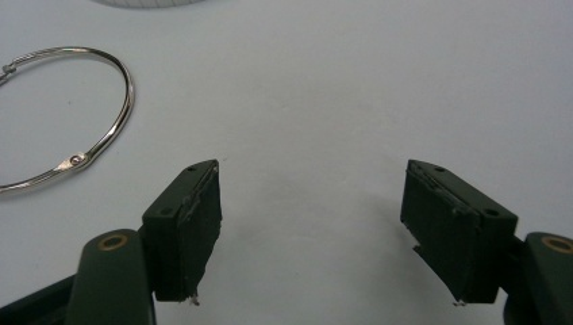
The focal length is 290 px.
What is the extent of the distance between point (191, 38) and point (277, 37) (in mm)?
50

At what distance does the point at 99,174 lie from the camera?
129mm

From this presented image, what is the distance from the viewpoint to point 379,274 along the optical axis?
0.344 ft

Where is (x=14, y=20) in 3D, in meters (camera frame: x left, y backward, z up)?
(0.170, -0.184, 0.088)

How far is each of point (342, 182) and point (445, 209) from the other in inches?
2.06

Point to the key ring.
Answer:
[73, 114]

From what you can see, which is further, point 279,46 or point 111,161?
point 279,46

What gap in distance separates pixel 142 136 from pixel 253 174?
5.8cm

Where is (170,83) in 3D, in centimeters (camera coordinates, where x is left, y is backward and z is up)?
(6.0, -15.3, 4.1)

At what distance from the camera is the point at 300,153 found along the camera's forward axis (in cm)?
12.9

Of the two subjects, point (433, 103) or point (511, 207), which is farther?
point (433, 103)

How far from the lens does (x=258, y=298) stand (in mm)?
103

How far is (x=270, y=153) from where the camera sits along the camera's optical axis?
13.0cm

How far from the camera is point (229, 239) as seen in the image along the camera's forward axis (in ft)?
0.372

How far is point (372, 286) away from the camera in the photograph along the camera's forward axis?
0.338 feet

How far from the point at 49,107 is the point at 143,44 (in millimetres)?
59

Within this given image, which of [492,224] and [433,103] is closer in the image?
[492,224]

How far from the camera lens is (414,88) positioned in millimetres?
143
